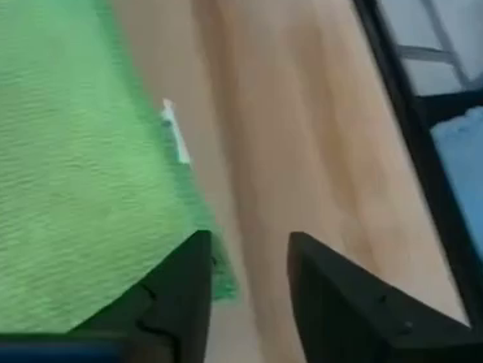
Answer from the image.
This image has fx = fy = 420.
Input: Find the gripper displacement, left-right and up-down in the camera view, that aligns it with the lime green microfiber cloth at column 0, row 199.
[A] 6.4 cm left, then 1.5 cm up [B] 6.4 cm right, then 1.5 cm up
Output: A
